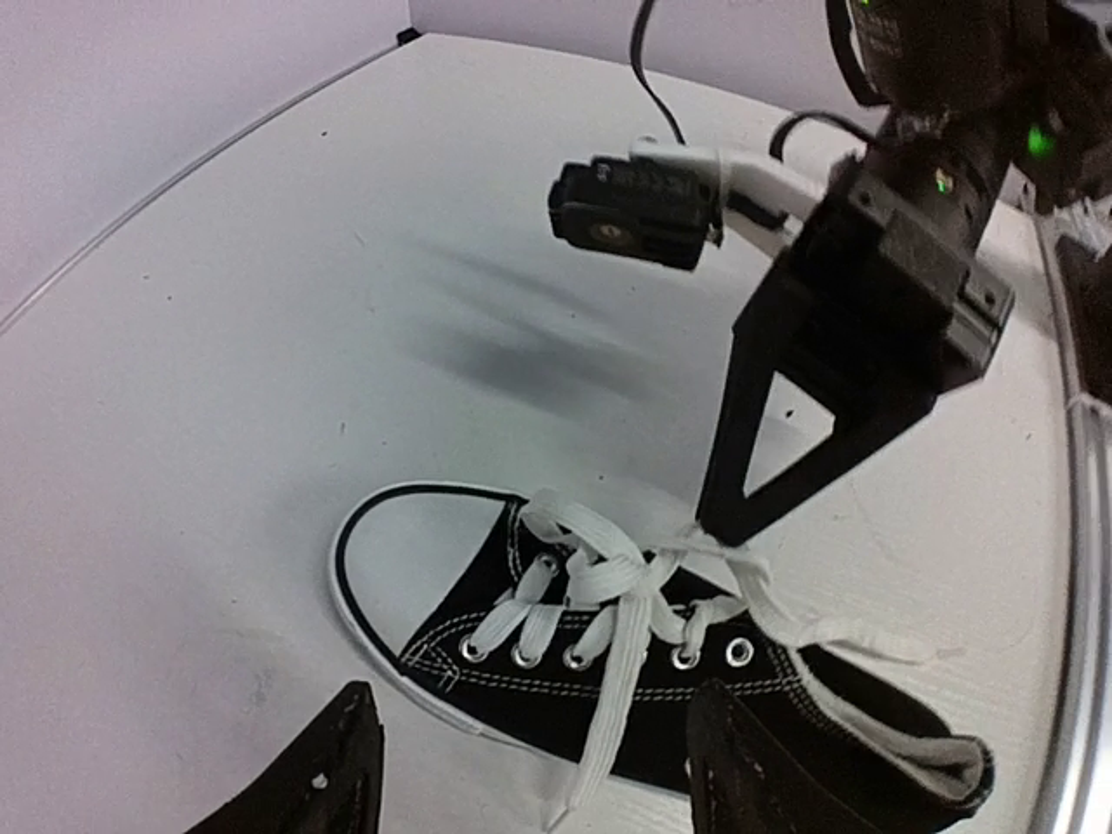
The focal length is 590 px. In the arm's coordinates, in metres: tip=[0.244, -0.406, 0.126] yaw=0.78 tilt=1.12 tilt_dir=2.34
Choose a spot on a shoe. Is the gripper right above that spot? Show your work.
Shoe: at (508, 608)
Going straight down, the gripper lands at: (537, 754)
Error right in the picture ≈ -0.009 m
Error up in the picture ≈ 0.044 m
Picture right, in the arm's axes = (cos(yaw), sin(yaw)) = (cos(0.78), sin(0.78)) = (0.711, 0.703)
Picture up, in the arm's axes = (-sin(yaw), cos(yaw)) = (-0.703, 0.711)
Move = error right · picture right + error up · picture up = -0.009 · (0.711, 0.703) + 0.044 · (-0.703, 0.711) = (-0.037, 0.025) m
Target = tip + move = (0.244, -0.406) + (-0.037, 0.025) = (0.207, -0.381) m
Distance to move = √((-0.037)² + 0.025²) = 0.045 m
Lined up (within 0.02 m)? 0.045 ≥ 0.02, so no
